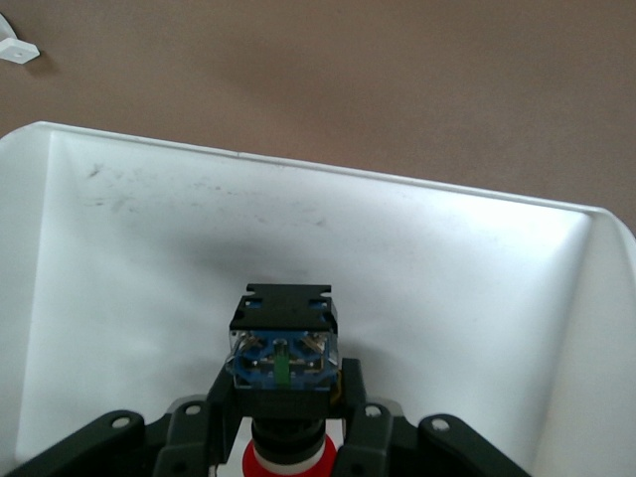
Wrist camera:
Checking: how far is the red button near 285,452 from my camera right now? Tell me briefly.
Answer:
The depth is 5.3 inches.
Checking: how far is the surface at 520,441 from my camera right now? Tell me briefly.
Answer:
The depth is 7.3 inches.
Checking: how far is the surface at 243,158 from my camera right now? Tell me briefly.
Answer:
The depth is 7.3 inches.
